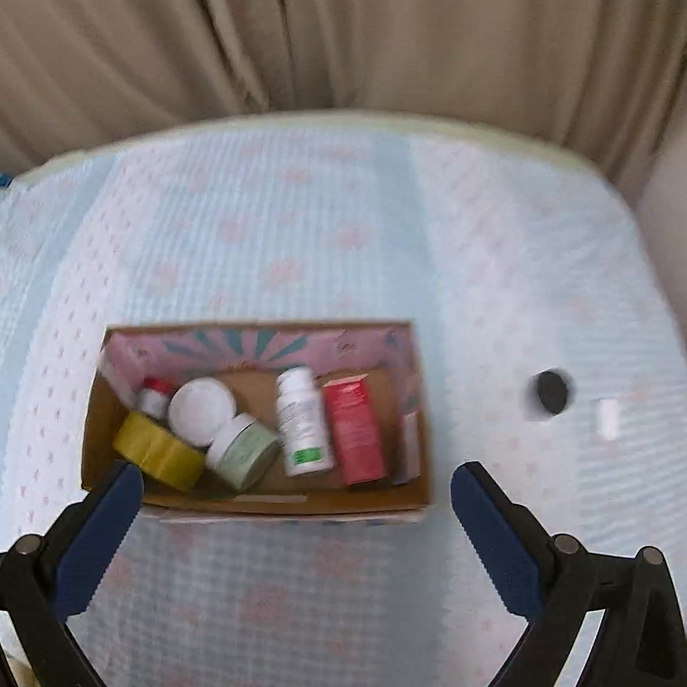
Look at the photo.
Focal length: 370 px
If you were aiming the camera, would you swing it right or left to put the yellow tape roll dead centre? left
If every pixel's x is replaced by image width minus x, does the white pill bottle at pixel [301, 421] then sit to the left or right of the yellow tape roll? left
